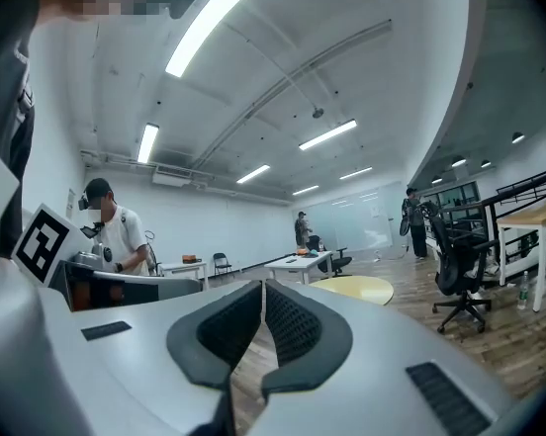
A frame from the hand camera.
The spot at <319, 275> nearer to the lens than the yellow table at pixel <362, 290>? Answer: nope
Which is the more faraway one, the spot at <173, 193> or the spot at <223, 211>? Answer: The spot at <223, 211>.
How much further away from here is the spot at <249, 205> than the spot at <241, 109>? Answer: I'd say 3.82 m.
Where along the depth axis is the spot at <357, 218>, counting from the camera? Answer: Its depth is about 5.96 m.
